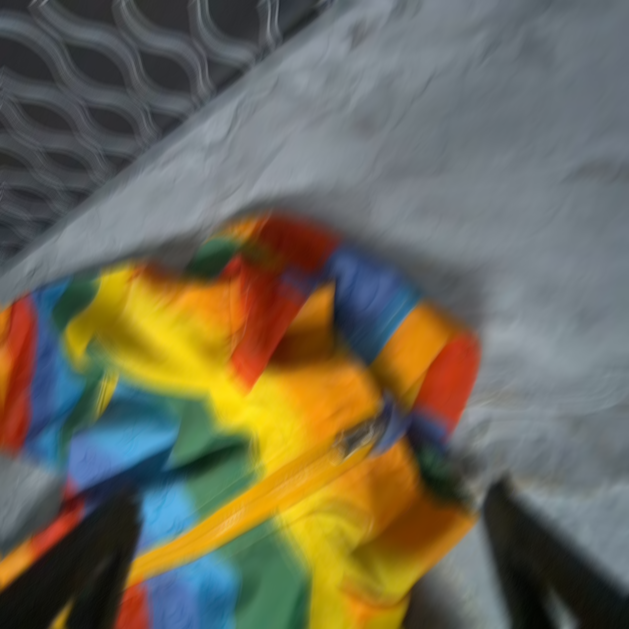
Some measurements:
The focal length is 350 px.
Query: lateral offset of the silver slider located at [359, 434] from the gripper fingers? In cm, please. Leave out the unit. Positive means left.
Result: -2.6
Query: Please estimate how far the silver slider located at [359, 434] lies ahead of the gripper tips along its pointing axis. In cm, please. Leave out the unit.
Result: 6.7
